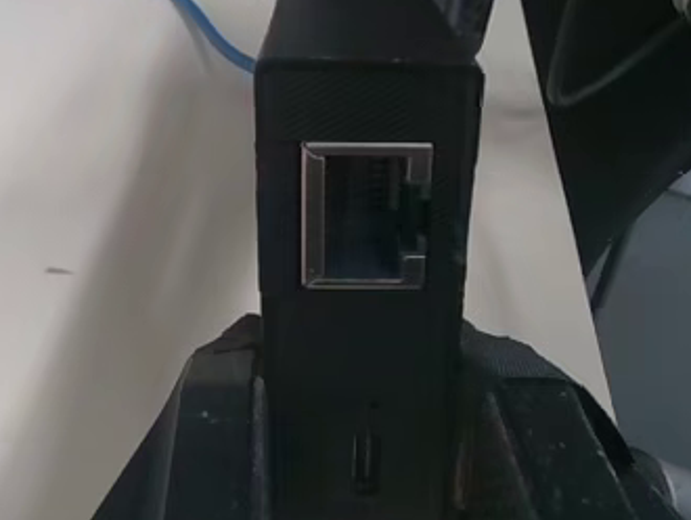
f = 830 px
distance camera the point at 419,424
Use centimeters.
8.3 cm
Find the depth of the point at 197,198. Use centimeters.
25.6 cm
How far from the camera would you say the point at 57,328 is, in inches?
7.6 in
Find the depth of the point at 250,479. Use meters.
0.067 m
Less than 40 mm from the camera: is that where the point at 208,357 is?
no
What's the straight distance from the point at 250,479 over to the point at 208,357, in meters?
0.021 m
